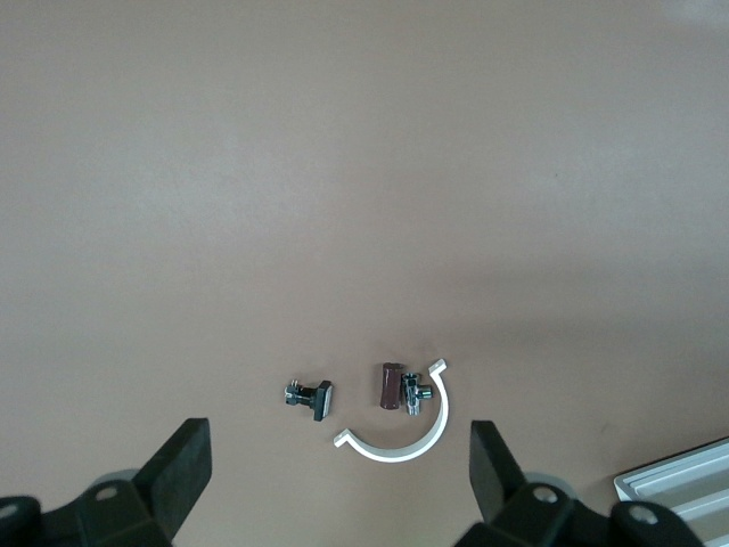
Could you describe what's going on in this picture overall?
A gripper's two dark fingers reach in from the bottom over a plain beige-grey surface. Near the middle lie a few small items, including a curved white piece, a dark brown cylinder and a couple of dark fittings with shiny parts. Part of a pale, ridged object shows at the lower right.
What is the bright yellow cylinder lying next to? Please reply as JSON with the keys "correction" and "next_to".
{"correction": "The cylinder is dark brown, not bright yellow", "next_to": "a small dark fitting with shiny parts"}
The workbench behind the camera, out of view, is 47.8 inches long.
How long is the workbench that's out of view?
47.8 inches
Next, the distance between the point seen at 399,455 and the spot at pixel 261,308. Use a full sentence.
The straight-line distance between the point seen at 399,455 and the spot at pixel 261,308 is 29.4 cm.
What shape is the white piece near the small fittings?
It is a curved arc, a bit like a hook or a letter C.
